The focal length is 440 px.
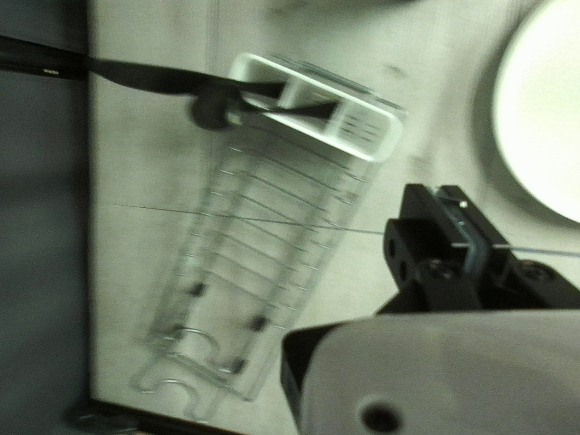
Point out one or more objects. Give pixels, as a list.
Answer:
- white caddy (367, 133)
- wire rack (278, 218)

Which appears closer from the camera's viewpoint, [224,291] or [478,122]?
[478,122]

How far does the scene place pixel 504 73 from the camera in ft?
1.440

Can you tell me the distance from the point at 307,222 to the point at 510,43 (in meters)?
0.268

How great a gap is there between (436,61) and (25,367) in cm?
57.3

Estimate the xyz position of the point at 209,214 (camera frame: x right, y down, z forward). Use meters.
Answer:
(-0.104, -0.003, 0.560)

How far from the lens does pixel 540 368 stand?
0.074 meters

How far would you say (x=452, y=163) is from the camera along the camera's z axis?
46.9cm

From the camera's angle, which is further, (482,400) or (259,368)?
(259,368)

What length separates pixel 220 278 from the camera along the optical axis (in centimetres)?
57.3

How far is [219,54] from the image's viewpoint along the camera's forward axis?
0.513m

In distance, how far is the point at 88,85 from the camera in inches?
21.50

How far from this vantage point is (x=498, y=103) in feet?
1.461

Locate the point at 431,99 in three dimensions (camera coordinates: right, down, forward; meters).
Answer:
(0.143, -0.120, 0.462)

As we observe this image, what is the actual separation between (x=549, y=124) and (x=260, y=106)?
0.894 ft

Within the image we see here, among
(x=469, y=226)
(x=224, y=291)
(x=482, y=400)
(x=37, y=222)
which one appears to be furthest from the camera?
(x=224, y=291)

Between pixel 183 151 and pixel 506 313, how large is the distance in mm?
510

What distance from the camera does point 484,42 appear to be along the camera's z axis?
439 mm
